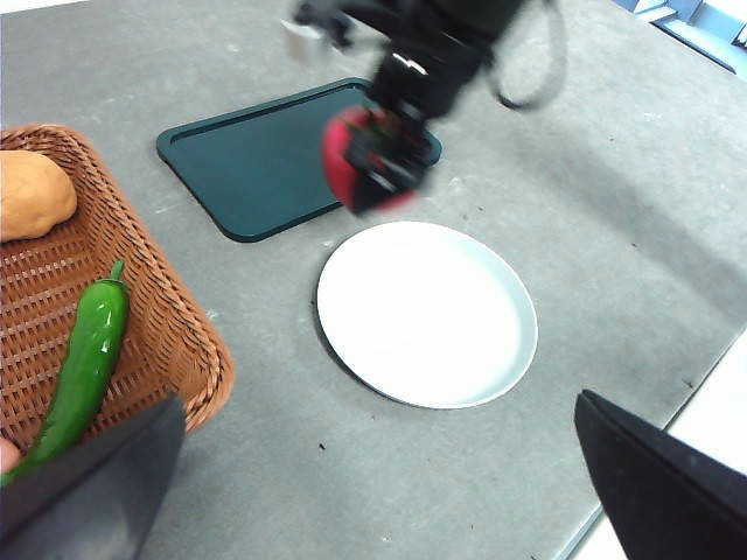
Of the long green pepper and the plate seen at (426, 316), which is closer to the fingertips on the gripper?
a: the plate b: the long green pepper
b
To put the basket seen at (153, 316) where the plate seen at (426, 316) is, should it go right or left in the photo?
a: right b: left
a
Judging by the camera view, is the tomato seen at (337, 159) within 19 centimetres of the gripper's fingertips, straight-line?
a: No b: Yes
a
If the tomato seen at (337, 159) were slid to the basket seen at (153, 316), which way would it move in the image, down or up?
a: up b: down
b
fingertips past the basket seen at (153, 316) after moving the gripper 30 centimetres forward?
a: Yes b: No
a
